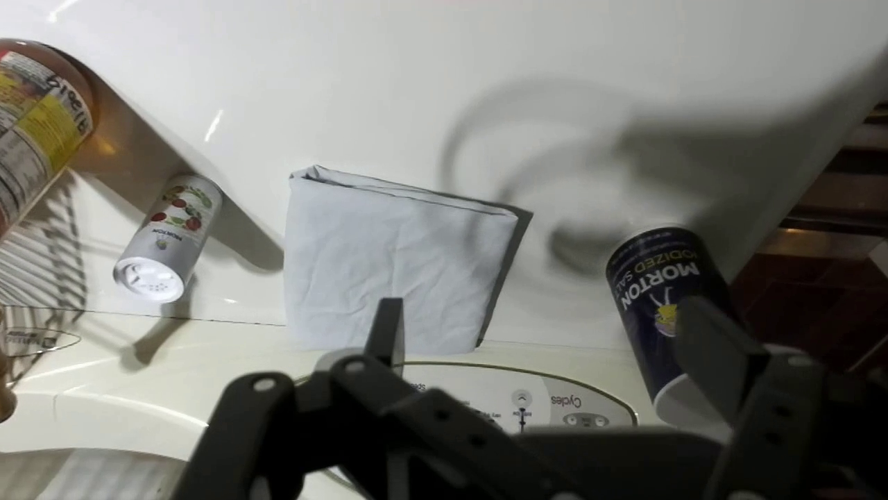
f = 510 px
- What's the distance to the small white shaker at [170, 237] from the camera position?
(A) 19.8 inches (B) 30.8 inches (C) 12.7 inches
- (C) 12.7 inches
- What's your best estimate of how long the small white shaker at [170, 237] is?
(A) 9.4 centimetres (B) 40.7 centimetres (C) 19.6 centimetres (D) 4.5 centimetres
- (A) 9.4 centimetres
